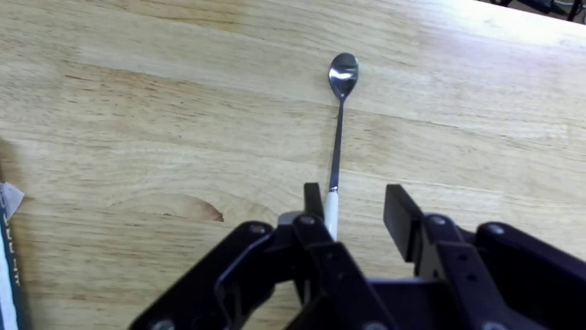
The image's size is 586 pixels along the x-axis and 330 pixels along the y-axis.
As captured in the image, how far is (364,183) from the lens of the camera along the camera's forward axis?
258mm

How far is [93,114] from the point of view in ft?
0.780

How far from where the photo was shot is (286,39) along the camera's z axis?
11.05 inches

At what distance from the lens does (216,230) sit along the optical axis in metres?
0.231

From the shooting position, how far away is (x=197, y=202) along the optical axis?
23.3 centimetres

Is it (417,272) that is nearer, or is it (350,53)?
(417,272)

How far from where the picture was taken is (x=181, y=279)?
0.094 metres

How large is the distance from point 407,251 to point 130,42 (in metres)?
0.245

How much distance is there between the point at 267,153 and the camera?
25.2 centimetres

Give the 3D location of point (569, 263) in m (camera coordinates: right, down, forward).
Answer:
(0.082, 0.029, 0.101)

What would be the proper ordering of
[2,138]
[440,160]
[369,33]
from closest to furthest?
[2,138] < [440,160] < [369,33]

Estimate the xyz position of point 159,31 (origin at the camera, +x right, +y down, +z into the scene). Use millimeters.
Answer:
(-106, -106, 263)

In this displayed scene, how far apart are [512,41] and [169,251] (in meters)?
0.355

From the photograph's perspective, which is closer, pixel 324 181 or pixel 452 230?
pixel 452 230

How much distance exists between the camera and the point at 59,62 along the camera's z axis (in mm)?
244

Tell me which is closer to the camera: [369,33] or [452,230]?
[452,230]

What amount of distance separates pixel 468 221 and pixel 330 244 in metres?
0.204

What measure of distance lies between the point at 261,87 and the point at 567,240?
0.277 metres

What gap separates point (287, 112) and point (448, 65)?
15.7 cm

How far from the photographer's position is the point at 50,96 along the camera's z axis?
0.774 feet

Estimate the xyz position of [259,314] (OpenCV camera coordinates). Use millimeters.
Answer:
(-23, 96, 220)

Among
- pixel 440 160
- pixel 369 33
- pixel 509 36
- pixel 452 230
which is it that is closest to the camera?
pixel 452 230

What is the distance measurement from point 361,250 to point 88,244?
18.3cm
